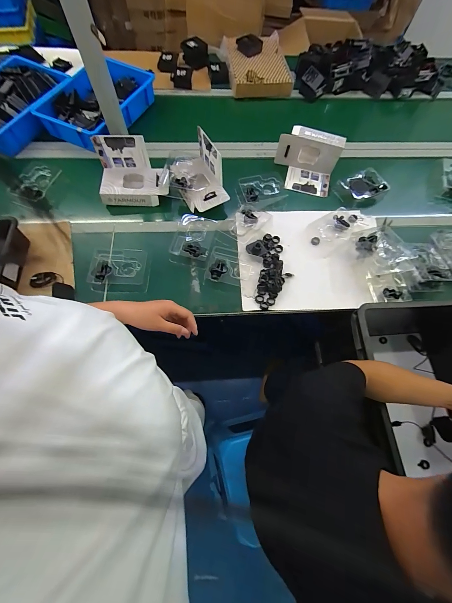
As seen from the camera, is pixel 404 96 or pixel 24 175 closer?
pixel 24 175

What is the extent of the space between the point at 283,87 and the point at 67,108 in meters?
0.887

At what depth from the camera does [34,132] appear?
3.268ft

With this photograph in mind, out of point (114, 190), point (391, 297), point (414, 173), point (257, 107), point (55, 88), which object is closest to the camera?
point (391, 297)

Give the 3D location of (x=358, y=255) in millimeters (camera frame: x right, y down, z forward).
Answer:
(434, -150, 850)

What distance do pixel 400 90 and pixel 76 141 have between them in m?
1.425

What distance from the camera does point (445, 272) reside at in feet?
2.510

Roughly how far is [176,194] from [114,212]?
0.240m

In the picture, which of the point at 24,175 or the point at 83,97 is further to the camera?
the point at 83,97

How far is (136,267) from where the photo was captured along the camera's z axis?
765 millimetres

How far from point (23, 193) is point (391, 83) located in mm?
1604

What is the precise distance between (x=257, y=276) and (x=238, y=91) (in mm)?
929

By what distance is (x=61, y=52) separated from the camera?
3.883ft

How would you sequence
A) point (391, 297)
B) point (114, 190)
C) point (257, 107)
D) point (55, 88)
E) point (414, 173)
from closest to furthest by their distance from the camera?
point (391, 297) → point (114, 190) → point (55, 88) → point (414, 173) → point (257, 107)

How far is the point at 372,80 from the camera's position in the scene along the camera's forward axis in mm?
1168

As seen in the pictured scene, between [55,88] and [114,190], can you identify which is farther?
[55,88]

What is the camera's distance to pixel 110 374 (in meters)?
0.260

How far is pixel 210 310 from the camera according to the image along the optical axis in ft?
2.498

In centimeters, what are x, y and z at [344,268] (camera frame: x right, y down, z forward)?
(37.6, -10.4, 82.6)

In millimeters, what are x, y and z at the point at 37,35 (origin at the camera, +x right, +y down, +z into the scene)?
(-1255, -1767, 1715)

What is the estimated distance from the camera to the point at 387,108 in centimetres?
125.9

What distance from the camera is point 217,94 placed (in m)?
1.173

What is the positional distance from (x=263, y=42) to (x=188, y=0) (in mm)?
575
